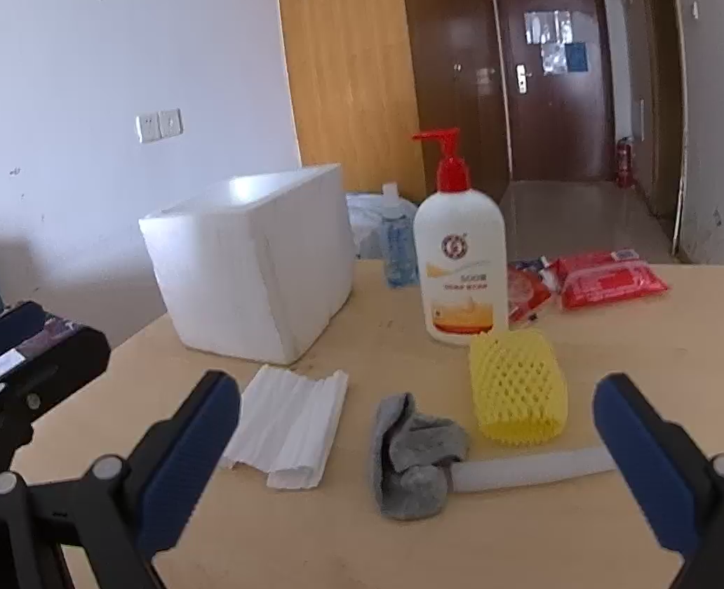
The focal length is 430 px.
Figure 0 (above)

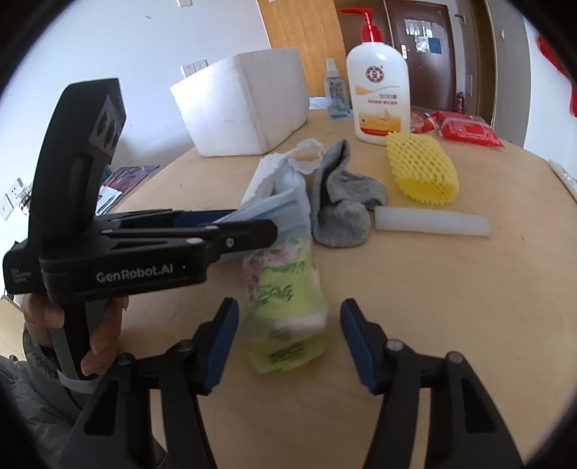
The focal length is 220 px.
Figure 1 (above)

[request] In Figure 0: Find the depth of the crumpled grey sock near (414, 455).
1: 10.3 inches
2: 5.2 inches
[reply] 1
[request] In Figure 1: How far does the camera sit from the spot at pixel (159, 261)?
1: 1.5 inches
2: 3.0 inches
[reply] 2
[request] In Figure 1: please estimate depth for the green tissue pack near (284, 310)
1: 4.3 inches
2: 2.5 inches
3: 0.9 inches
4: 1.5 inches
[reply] 1
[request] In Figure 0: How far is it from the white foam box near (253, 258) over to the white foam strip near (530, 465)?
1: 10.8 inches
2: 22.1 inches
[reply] 1
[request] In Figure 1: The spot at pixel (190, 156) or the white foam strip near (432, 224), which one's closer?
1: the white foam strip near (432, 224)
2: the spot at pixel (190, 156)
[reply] 1
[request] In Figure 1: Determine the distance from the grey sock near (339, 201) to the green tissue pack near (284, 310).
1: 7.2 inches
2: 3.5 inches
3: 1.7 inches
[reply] 2
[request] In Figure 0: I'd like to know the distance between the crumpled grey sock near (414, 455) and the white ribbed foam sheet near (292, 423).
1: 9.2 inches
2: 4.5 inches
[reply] 2
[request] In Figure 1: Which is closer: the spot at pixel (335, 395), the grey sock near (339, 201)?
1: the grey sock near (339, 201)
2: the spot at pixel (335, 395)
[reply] 2
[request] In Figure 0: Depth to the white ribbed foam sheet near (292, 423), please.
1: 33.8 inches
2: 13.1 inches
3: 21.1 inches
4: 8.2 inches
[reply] 2
